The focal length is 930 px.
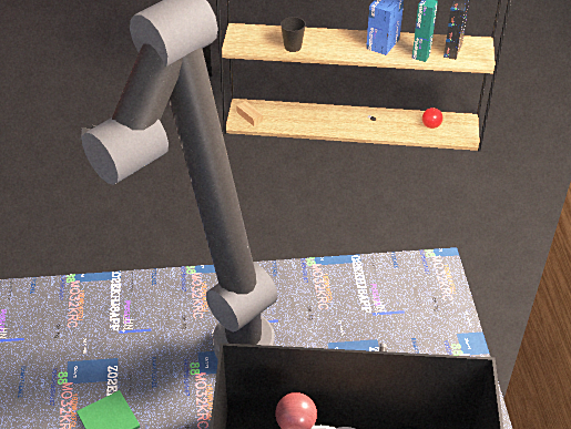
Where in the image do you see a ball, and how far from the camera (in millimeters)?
(296, 414), 1258 millimeters

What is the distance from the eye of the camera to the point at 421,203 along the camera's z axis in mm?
2899

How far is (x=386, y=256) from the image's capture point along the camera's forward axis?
165.6 cm

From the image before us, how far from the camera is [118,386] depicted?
1463 mm

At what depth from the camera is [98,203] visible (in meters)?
2.895

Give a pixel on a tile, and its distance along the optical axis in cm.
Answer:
(108,419), 141.3 cm

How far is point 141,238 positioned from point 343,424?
1.489 m

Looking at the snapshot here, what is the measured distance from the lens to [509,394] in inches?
79.77

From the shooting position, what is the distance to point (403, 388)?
1.361m

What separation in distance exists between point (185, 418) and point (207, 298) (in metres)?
0.187

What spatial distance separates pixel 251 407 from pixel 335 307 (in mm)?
248

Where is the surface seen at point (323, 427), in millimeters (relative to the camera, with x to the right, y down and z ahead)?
(52, 297, 1306)

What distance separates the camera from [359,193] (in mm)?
2928

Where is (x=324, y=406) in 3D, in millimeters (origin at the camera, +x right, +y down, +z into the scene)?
(58, 288, 1407)

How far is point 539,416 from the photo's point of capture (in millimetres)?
1842
